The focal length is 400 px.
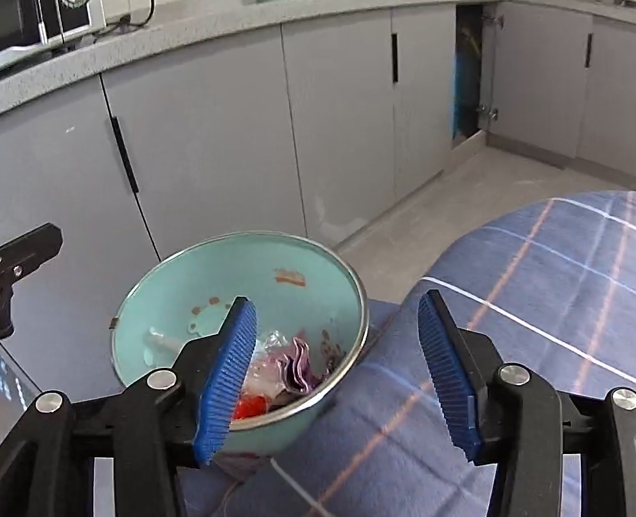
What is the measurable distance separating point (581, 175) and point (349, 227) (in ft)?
3.90

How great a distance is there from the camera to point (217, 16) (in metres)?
0.60

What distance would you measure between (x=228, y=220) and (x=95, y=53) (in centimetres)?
47.2

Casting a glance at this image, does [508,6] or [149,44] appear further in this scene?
[508,6]

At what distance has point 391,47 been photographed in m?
1.00

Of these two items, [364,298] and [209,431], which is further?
[364,298]

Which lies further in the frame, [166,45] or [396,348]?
[166,45]

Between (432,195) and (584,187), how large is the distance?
72.1cm

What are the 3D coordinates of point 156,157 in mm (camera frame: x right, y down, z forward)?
(-305, -182, 683)

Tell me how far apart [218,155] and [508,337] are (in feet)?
2.23

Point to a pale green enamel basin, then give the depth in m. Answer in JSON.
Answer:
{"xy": [184, 289], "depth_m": 0.409}

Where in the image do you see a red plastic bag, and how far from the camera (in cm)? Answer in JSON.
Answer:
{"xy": [250, 404], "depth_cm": 36.5}

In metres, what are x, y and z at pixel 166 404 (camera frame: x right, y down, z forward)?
(-0.032, 0.031, 0.075)

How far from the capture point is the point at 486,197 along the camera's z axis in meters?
1.47

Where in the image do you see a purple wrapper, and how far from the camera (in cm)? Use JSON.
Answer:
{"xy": [299, 363], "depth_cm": 38.7}

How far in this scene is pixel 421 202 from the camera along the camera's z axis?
148.0 cm

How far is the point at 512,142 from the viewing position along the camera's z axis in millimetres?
1704

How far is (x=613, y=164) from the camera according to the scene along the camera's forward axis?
1.38 meters

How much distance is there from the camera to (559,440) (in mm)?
58

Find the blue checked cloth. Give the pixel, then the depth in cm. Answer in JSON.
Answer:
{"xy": [626, 328], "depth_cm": 23.9}

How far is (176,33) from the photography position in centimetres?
56.9
